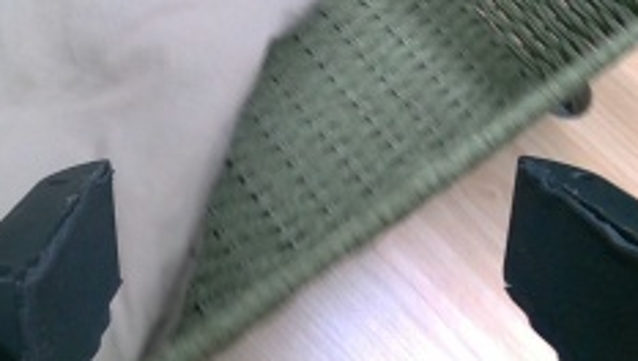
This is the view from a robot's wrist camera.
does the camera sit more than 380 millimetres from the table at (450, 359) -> no
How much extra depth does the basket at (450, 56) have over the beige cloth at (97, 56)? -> 139 millimetres
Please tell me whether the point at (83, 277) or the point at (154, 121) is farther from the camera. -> the point at (154, 121)
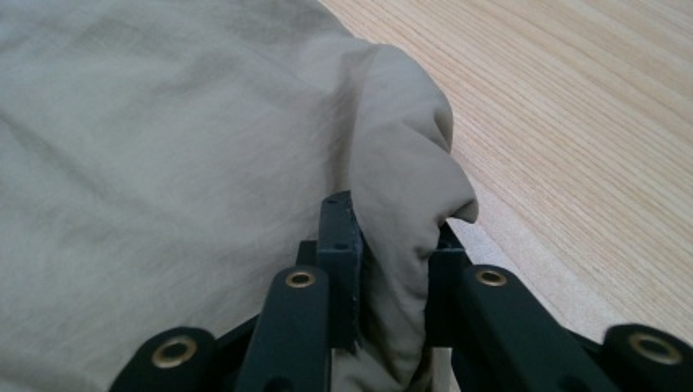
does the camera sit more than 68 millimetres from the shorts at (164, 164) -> yes
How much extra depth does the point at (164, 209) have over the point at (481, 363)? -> 44 millimetres
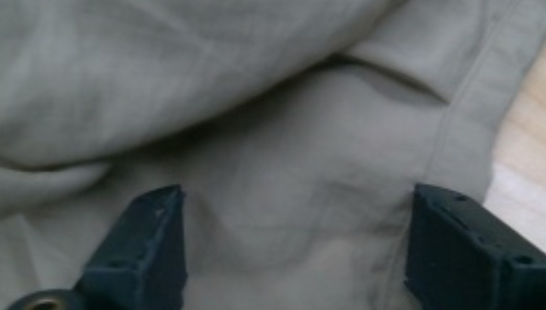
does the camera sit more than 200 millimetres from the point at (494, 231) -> no
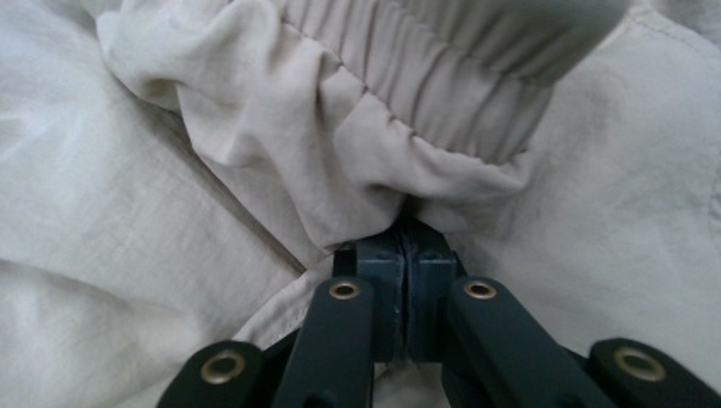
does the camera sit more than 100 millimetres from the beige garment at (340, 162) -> no
